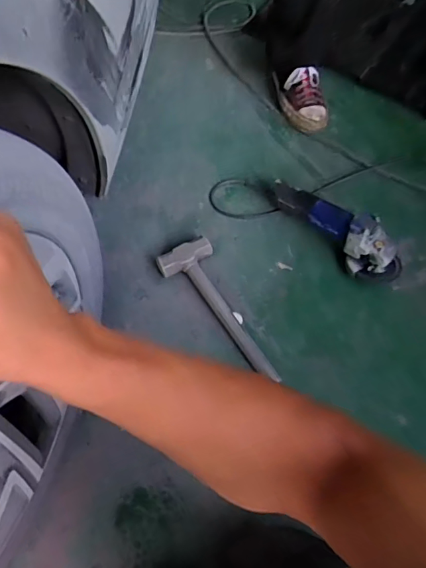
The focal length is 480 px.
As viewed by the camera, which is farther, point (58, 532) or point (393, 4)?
point (393, 4)

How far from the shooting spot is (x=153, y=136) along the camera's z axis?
111.4 centimetres

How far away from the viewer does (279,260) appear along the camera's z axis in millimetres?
980

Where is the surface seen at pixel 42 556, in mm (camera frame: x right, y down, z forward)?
(-260, 413, 731)

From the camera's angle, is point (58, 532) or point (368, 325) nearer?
point (58, 532)

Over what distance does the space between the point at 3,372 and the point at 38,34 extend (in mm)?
275

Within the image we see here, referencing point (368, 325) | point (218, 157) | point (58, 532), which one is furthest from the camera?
point (218, 157)

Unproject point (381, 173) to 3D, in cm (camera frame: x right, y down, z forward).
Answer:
(34.9, -22.8, 99.0)

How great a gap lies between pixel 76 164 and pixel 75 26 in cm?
24.9

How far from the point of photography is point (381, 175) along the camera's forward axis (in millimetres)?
990

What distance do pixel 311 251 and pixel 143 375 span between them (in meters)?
0.72

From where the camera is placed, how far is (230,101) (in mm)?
1131

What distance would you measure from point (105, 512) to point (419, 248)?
2.469ft

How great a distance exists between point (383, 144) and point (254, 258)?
42.7 cm

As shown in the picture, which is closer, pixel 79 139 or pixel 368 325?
pixel 79 139

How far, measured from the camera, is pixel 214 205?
3.407ft

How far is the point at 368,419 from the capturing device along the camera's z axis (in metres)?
0.85

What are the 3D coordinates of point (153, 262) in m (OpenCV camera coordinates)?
(-0.120, -0.043, 0.947)

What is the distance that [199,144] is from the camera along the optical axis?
3.675 feet

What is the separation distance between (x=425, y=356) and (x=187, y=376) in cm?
65.8

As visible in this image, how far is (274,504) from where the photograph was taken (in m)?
0.34

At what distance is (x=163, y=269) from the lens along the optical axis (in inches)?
36.60

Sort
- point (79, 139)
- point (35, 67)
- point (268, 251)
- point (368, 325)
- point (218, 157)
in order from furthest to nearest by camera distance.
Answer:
point (218, 157) > point (268, 251) > point (368, 325) > point (79, 139) > point (35, 67)
